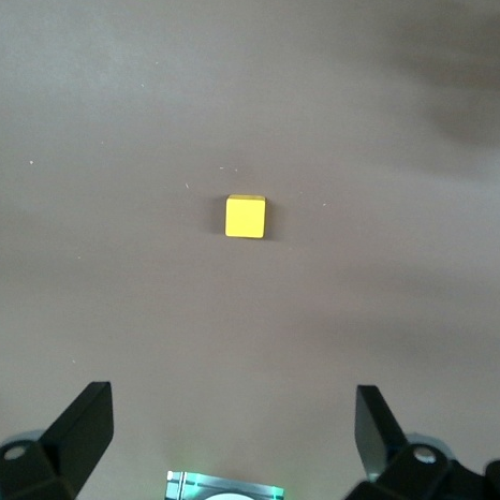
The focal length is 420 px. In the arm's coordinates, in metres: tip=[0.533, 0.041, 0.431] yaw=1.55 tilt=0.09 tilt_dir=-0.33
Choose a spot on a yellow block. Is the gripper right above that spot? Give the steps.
Yellow block: at (245, 218)
Where the gripper would land: (262, 231)
Offset right in the image ≈ -0.021 m
Offset up in the image ≈ 0.017 m
Image right, in the arm's axes = (cos(yaw), sin(yaw)) = (cos(1.55), sin(1.55)) = (0.021, 1.000)
Image up, in the arm's axes = (-sin(yaw), cos(yaw)) = (-1.000, 0.021)
Move = offset right × image right + offset up × image up = -0.021 × (0.021, 1.000) + 0.017 × (-1.000, 0.021) = (-0.017, -0.021) m
Goal = tip + move = (0.533, 0.041) + (-0.017, -0.021) = (0.516, 0.020) m
Length of the move = √((-0.017)² + (-0.021)²) = 0.027 m
Lined up (within 0.02 m)? 0.027 ≥ 0.02, so no
